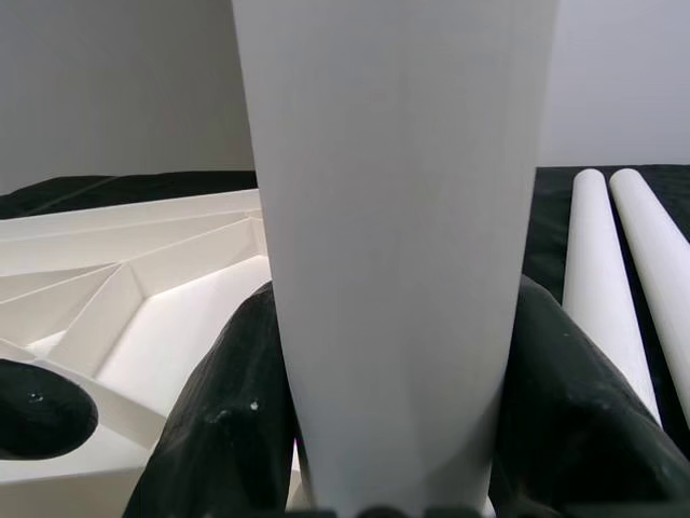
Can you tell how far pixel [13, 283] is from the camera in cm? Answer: 30.5 centimeters
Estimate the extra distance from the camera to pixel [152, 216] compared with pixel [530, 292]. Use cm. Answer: 32.0 centimeters
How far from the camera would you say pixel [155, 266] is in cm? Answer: 33.1 centimeters
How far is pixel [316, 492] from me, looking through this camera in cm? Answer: 7.0 centimeters
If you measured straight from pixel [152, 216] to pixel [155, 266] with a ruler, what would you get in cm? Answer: 7.6 centimeters
